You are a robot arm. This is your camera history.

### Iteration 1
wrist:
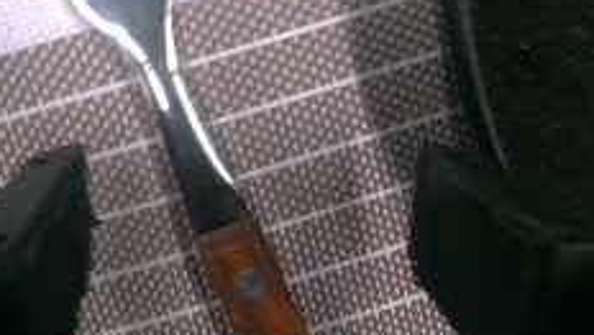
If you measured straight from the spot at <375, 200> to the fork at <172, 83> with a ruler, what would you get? My estimate is 50 mm.

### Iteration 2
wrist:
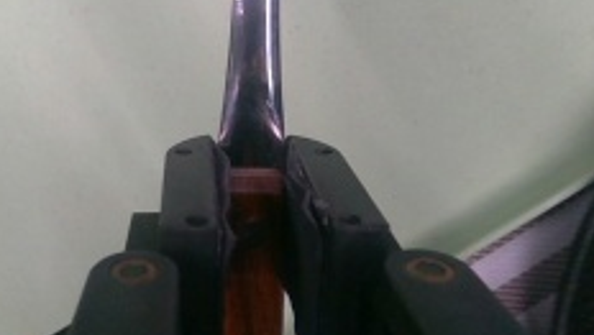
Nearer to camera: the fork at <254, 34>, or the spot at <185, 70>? The fork at <254, 34> is in front.
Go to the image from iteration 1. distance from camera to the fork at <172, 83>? About 109 mm.
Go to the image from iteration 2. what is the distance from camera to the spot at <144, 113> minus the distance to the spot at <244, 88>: 83 mm more distance.
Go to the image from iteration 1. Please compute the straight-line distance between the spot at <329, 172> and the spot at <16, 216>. They're about 69 mm apart.
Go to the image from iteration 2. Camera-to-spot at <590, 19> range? Approximately 187 mm.
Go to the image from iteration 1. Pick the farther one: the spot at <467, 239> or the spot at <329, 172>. That would be the spot at <329, 172>.
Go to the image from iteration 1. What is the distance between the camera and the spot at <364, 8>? Close to 115 mm.
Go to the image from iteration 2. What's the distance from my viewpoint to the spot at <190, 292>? Estimated at 73 mm.
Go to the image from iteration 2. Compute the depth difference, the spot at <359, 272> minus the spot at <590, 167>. I'd say -106 mm.
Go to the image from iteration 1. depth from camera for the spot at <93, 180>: The spot at <93, 180> sits about 111 mm away.
